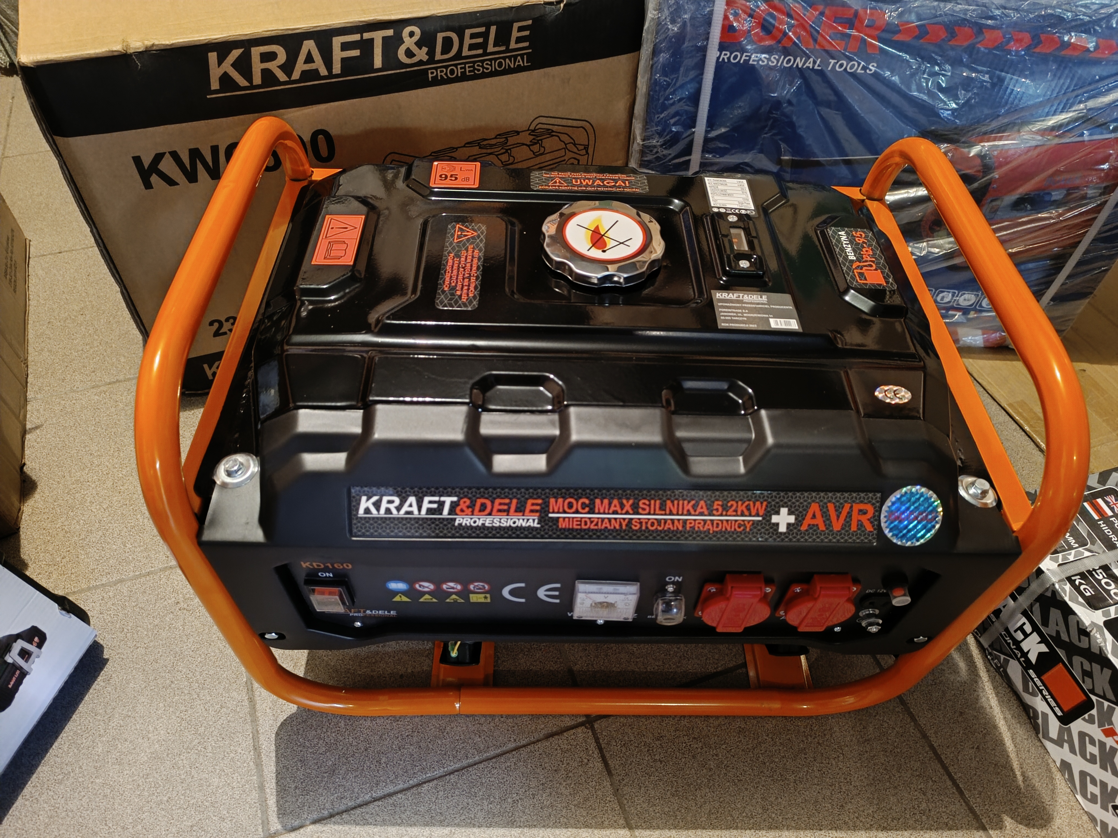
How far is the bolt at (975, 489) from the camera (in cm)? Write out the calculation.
Edge pixels: (957, 486), (997, 497)
Actual size ~ 2.8 cm
Apparent size = sqrt((997 - 957)**2 + (497 - 486)**2) = 41 px
Focal length ~ 770 px
Depth = focal length * actual size / apparent size = 770 * 2.8 / 41 = 52.6 cm
